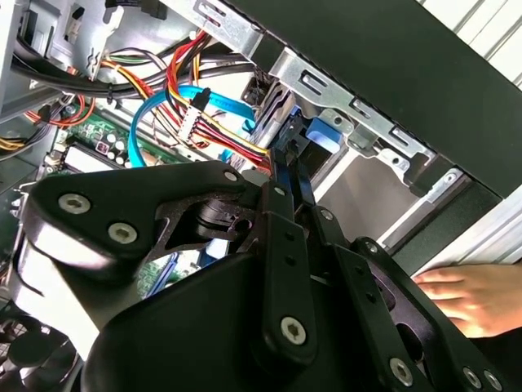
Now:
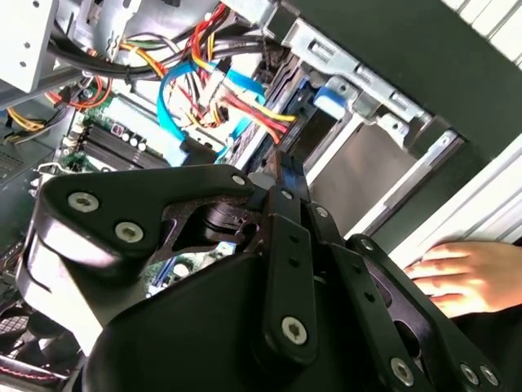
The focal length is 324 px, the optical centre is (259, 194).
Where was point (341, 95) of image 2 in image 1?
[335, 128]
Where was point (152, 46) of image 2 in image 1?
[136, 62]
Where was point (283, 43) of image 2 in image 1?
[270, 73]
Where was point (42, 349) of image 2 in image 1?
[24, 378]
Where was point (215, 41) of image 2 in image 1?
[201, 60]
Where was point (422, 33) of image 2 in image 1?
[425, 64]
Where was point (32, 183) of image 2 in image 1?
[13, 203]
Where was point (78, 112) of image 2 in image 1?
[61, 129]
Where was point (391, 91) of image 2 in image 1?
[390, 126]
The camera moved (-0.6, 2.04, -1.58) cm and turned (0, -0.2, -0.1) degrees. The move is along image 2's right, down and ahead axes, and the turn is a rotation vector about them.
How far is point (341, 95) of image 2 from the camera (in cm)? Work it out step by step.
Same point in image 1: (335, 128)
Lens distortion: small
Without the rotation = (335, 128) rotated by (0, 0.2, 0.1) degrees = (336, 128)
Shift in y = 128 - 95 = 33 px
Pixels from centre = 128 - 194 = -66 px
Depth = (focal length · move down - pixels from centre · move ahead) / shift = (324 · 2.04 - (-66) · (-1.58)) / 33 = (660.96 - 104.28) / 33 = 556.68 / 33 = 16.9 cm
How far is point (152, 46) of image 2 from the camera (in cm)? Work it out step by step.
Same point in image 1: (136, 62)
Lens distortion: small
Without the rotation = (136, 62) rotated by (0, 0.2, 0.1) degrees = (138, 62)
Shift in y = 62 - 46 = 16 px
Pixels from centre = 62 - 194 = -132 px
Depth = (focal length · move down - pixels from centre · move ahead) / shift = (324 · 2.04 - (-132) · (-1.58)) / 16 = (660.96 - 208.56) / 16 = 452.4 / 16 = 28.3 cm
